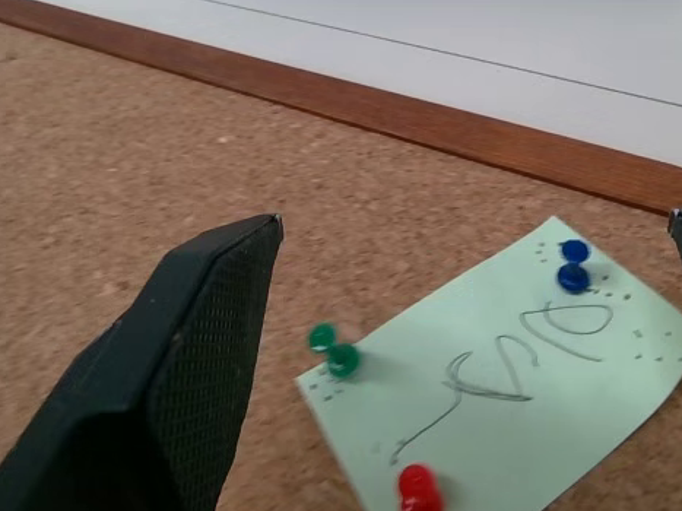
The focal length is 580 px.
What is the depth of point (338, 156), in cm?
17.4
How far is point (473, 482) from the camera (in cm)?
10.9
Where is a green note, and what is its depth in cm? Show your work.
Location: (542, 370)
Endpoints: (339, 463), (676, 309)
Span in the image = sqrt((676 - 339)^2 + (463 - 309)^2) = 371 px
Physical span ≈ 8.1 cm
Depth = focal length * physical span / span in the image = 580 * 8.1 / 371 = 12.7 cm
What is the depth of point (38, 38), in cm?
24.0
